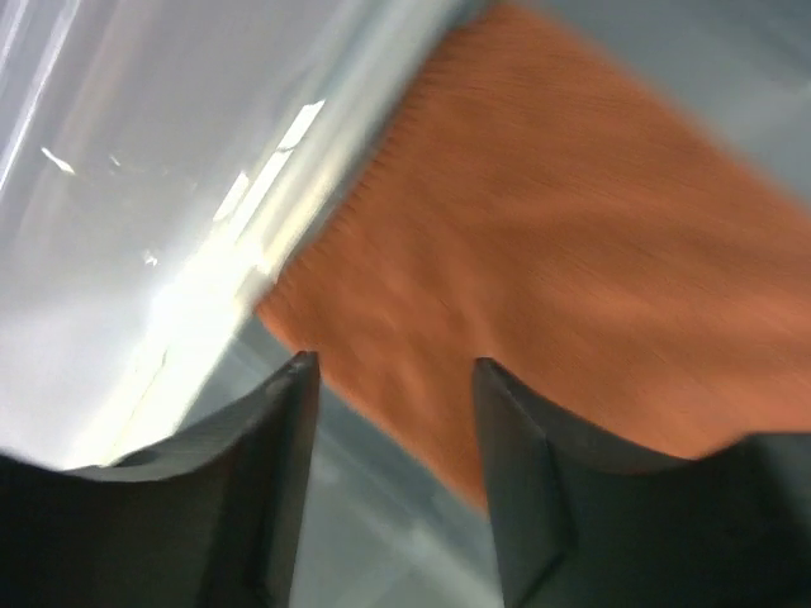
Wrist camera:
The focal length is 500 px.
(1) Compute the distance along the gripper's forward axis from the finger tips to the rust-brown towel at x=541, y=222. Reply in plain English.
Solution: Roughly 3.2 centimetres.
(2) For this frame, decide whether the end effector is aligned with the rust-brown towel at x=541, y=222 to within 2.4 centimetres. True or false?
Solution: False
